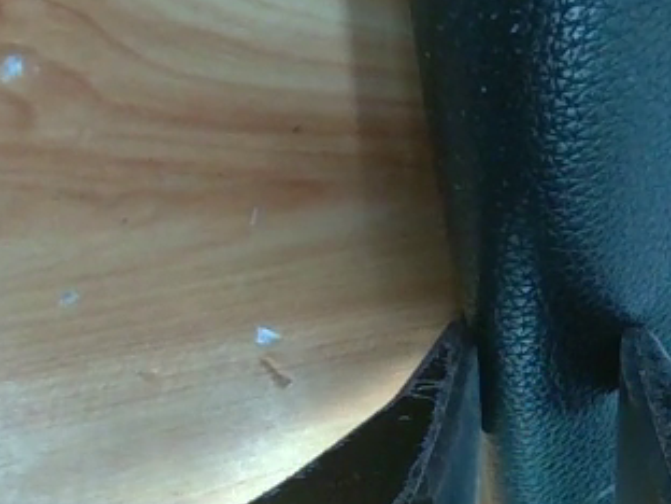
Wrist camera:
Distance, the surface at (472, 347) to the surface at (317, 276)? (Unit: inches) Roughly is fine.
1in

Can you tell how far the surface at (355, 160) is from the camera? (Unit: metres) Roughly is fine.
0.12m

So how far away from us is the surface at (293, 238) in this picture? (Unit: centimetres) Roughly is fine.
12cm

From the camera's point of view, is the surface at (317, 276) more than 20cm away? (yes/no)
no

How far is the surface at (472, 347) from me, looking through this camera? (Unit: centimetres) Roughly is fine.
13cm

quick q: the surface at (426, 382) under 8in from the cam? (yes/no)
yes

